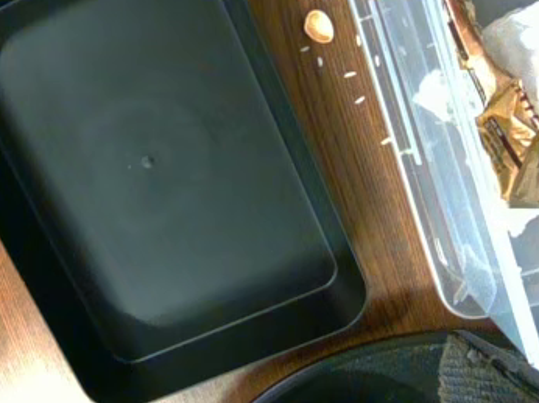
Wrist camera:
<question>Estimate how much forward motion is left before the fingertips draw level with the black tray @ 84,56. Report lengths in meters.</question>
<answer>0.245 meters.</answer>
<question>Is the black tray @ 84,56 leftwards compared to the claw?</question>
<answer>Yes.</answer>
